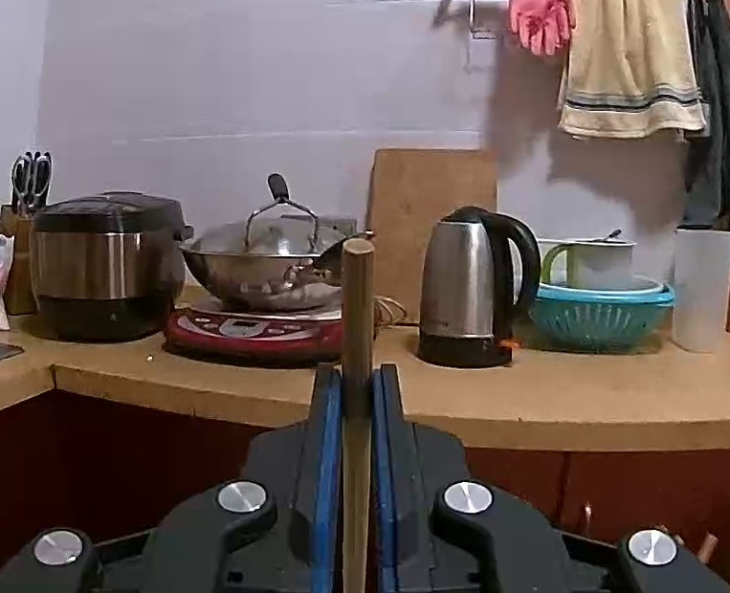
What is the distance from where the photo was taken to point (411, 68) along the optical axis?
1.19 meters

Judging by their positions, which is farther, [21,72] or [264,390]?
[21,72]

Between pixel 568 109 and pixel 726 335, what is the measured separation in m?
0.57

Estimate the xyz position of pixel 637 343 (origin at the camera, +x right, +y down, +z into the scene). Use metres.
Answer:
(0.497, 0.095, 0.996)

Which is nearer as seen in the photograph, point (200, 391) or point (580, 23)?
point (200, 391)

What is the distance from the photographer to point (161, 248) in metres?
1.00

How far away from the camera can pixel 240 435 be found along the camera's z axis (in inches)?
29.42

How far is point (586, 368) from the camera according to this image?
86.2 centimetres

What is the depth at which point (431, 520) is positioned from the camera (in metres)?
0.08

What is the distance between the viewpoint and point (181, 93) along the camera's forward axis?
130.5 cm

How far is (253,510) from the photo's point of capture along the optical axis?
0.08 m

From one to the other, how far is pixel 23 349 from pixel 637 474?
36.31 inches

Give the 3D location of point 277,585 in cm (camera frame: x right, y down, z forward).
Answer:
(-1.0, 3.6, 6.6)

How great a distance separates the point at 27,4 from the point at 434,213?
1242 millimetres

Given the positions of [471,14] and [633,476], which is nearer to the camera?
[633,476]

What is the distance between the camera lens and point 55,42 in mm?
1371

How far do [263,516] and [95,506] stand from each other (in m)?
0.91
